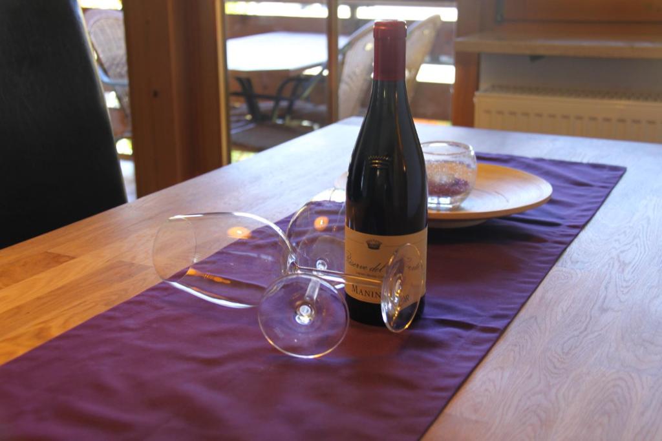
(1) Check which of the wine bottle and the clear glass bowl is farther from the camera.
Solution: the clear glass bowl
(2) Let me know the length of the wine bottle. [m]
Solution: 0.3 metres
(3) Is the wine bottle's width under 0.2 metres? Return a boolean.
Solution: true
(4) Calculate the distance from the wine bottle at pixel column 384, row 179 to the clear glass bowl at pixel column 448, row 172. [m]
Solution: 0.3 metres
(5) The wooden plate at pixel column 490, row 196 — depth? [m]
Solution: 1.4 metres
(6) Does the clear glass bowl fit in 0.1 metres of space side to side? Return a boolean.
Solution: true
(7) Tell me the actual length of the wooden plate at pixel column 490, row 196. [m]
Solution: 0.3 metres
